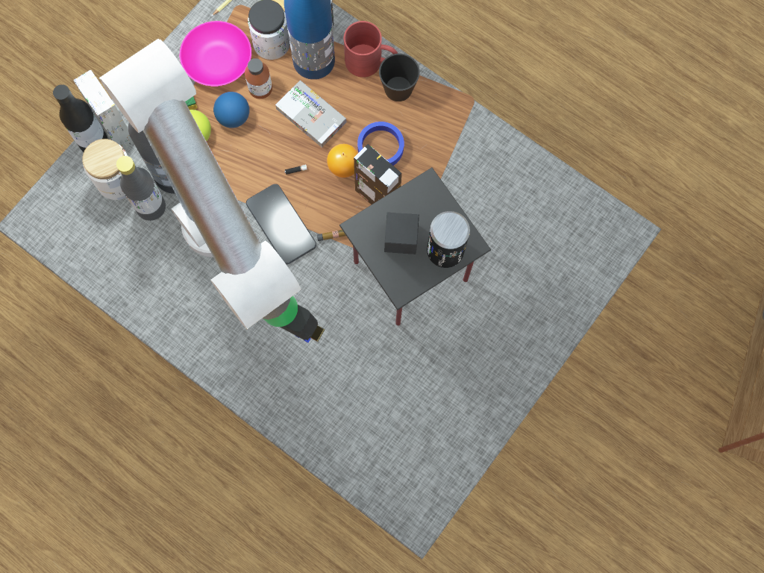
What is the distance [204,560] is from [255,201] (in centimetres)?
95.0

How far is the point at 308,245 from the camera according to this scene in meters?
2.10

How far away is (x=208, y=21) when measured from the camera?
2.23 meters

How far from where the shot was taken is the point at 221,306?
6.795 feet

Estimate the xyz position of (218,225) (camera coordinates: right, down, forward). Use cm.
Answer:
(-23.1, -8.6, 149.1)

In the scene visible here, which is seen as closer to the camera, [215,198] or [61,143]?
[215,198]

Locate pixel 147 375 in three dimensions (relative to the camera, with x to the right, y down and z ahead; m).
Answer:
(-0.590, 0.224, 2.662)

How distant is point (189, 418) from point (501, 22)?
1365 millimetres

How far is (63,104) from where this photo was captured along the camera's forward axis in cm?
195.2

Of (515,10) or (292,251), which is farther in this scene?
(515,10)

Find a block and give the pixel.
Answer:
(401,233)

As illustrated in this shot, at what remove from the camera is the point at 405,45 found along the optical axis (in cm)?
290.6

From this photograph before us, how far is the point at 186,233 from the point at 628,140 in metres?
1.32

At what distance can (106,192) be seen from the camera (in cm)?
207.9

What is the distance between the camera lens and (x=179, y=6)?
293.1cm

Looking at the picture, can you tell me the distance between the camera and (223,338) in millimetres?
2054

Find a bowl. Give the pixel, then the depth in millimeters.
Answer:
[215, 53], 2207 millimeters

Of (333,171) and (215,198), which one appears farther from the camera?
(333,171)

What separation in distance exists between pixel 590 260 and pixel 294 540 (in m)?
1.02
